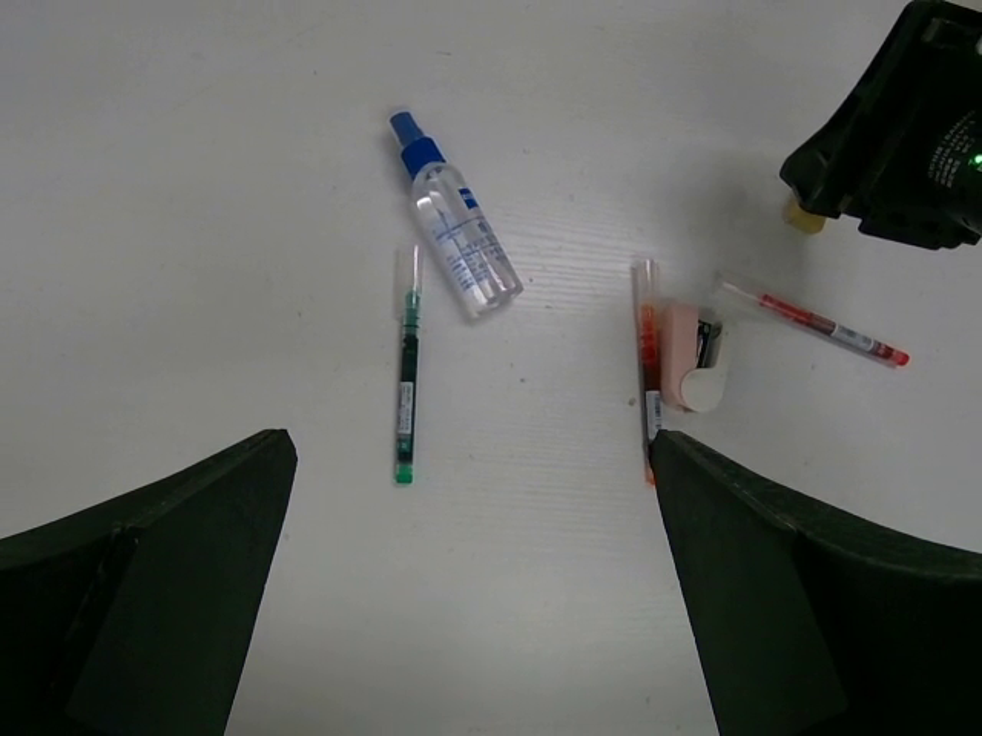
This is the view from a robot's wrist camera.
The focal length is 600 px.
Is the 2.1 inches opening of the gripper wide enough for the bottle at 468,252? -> yes
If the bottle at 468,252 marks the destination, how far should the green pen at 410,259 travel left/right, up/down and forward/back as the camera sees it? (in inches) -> right 1.4 inches / up 0.0 inches / back 0.7 inches
